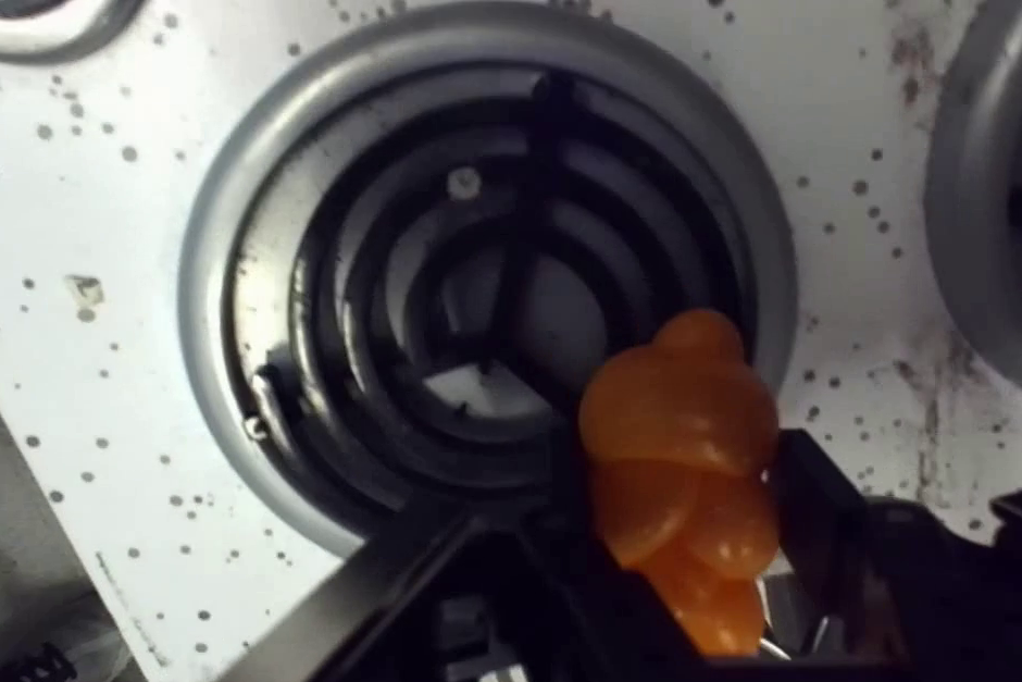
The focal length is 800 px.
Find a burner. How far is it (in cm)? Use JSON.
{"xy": [491, 194], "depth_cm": 16.1}
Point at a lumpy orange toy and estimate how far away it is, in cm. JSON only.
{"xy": [680, 420], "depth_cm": 14.9}
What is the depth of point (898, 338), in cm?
19.4
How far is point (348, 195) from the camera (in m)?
0.161
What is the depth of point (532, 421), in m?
0.185
